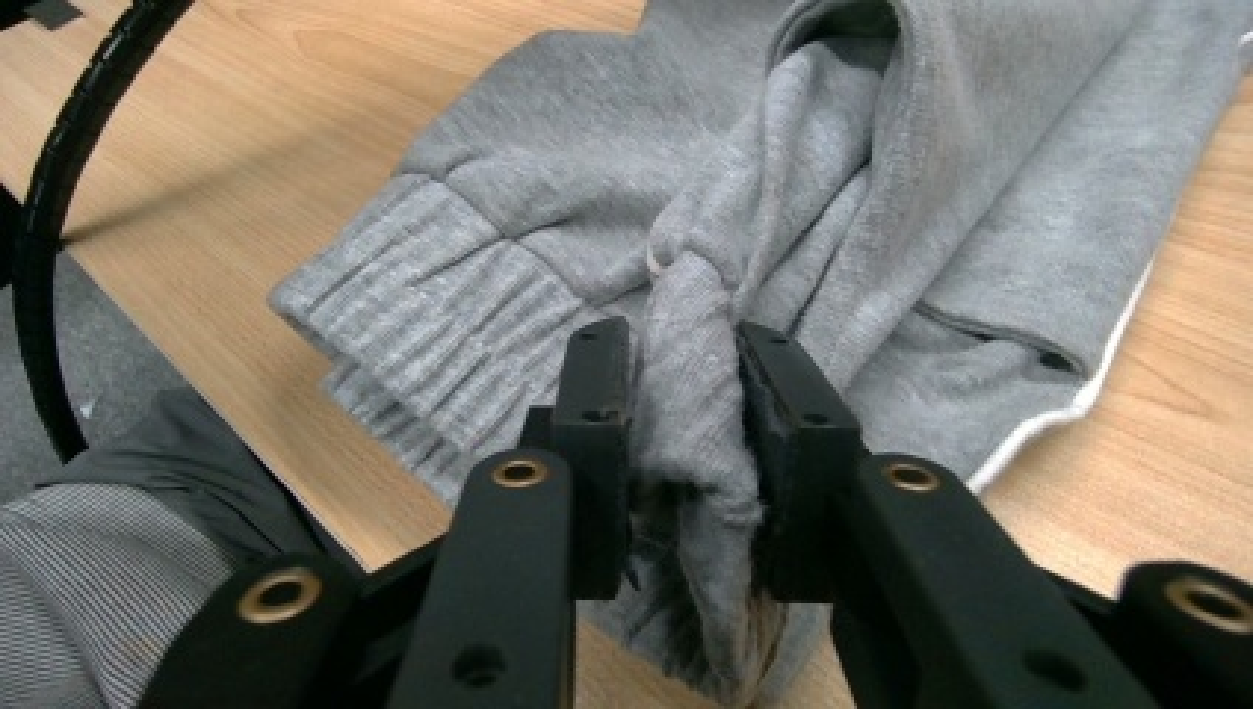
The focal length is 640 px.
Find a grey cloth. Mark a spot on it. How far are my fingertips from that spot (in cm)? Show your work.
Where the fingertips would meet: pixel (676, 391), depth ~ 11.2 cm
Grey cloth: pixel (876, 175), depth ~ 12.9 cm
Ahead = object depth - fingertip depth = 12.9 - 11.2 = 1.7 cm
Right of the fingertips ~ 4.2 cm
Down from the fingertips ~ -4.2 cm
Distance = sqrt(ahead**2 + right**2 + down**2) = sqrt(1.7**2 + 4.2**2 + (-4.2)**2) = 6.2 cm
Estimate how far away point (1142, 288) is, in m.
0.153
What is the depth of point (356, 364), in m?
0.138
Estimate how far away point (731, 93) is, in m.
0.178
